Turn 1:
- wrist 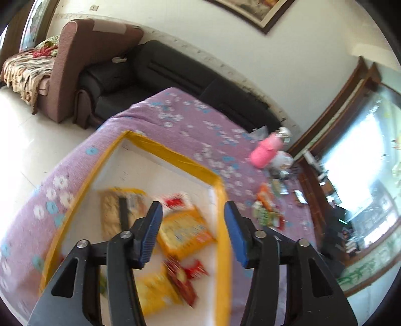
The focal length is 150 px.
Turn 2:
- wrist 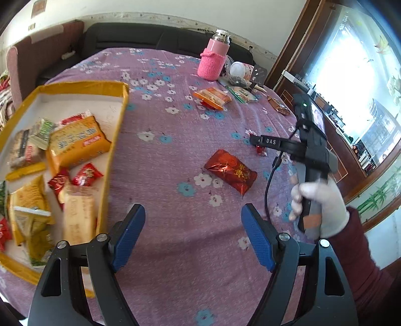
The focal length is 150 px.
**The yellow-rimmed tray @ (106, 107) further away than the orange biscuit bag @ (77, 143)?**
Yes

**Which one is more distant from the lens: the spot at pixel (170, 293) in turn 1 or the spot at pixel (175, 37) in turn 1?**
spot at pixel (175, 37) in turn 1

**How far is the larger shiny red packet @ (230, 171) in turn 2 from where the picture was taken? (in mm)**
213

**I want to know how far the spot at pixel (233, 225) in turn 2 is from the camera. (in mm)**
187

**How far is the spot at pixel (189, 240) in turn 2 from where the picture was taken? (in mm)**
158

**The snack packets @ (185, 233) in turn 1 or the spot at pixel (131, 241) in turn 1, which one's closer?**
spot at pixel (131, 241) in turn 1

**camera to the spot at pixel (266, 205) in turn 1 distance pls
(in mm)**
387

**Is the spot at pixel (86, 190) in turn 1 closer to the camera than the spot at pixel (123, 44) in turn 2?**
Yes

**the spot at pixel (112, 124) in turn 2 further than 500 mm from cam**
No

